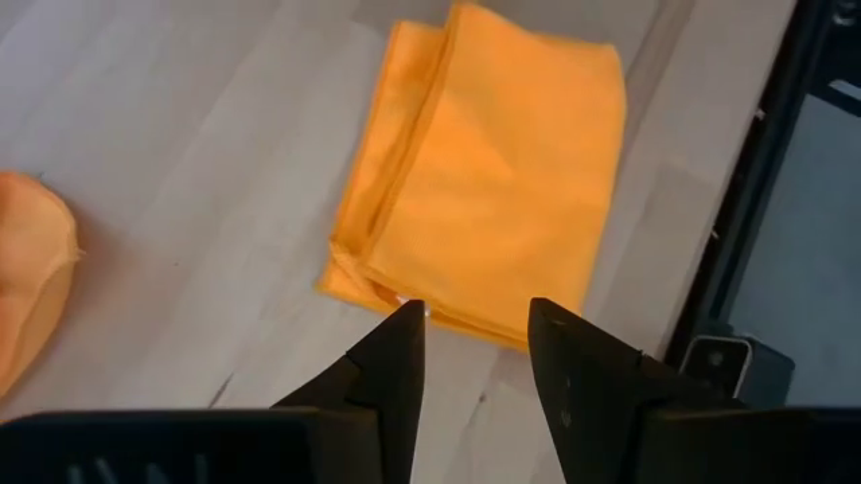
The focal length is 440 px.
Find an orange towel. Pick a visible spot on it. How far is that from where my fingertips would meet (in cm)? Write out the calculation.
Where the fingertips would meet: at (474, 322), depth: about 11.0 cm
Orange towel: at (474, 210), depth: about 27.6 cm
Ahead = object depth - fingertip depth = 27.6 - 11.0 = 16.6 cm
Right of the fingertips: about 1.5 cm
Down from the fingertips: about -4.2 cm
Distance = sqrt(ahead^2 + right^2 + down^2) = sqrt(16.6^2 + 1.5^2 + (-4.2)^2) = 17.2 cm
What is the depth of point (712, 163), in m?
0.303
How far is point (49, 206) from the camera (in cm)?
25.4
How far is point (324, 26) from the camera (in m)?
0.298
